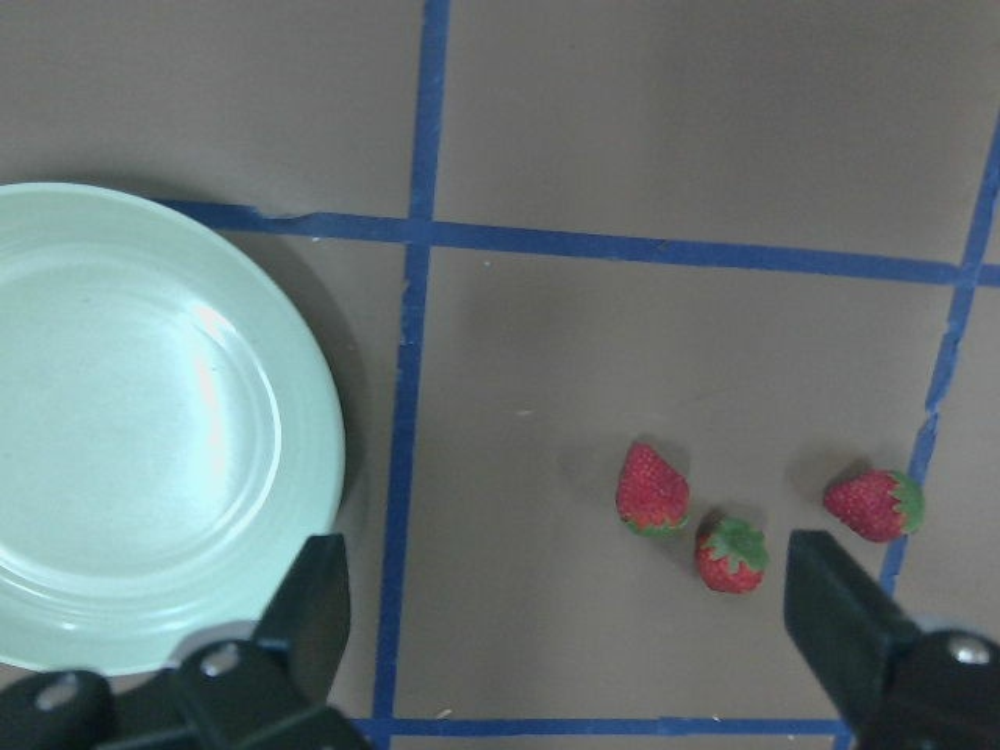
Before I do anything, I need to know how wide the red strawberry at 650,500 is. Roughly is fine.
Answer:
3 cm.
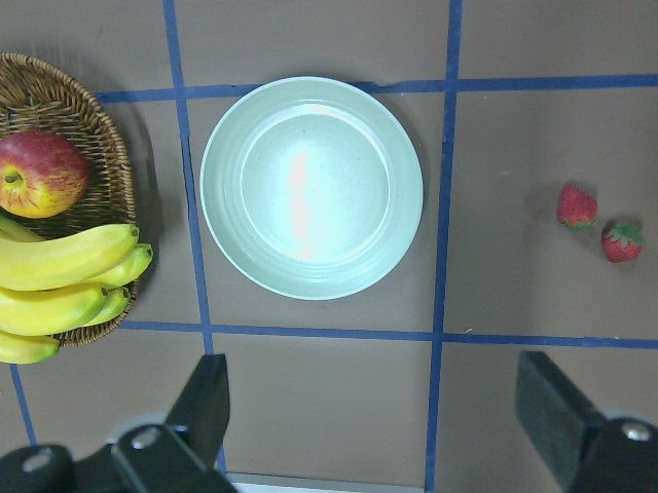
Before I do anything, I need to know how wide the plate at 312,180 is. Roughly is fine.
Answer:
20 cm.
